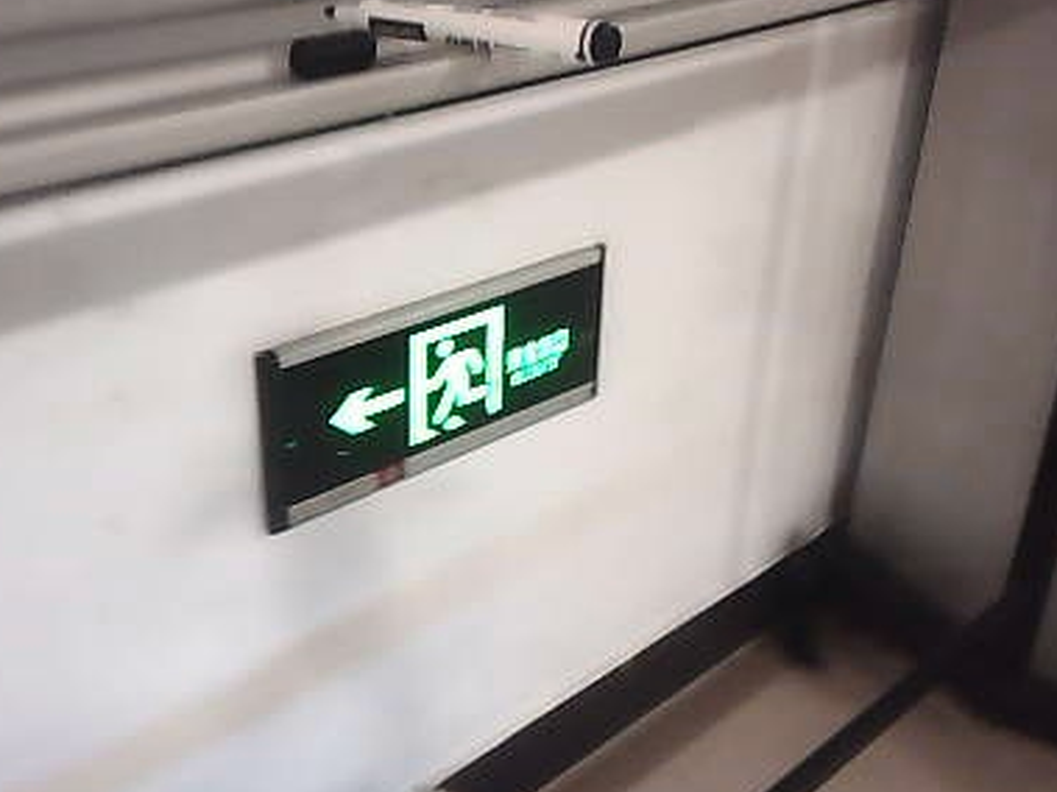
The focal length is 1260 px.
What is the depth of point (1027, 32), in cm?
128.1
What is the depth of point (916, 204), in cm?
147.1
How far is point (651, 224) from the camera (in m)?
1.201
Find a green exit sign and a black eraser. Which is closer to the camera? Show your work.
Green exit sign: pixel (386, 397), depth: about 102.9 cm
Black eraser: pixel (336, 51), depth: about 48.6 cm
Comparison: 48.6 < 102.9
Closer to the camera: black eraser
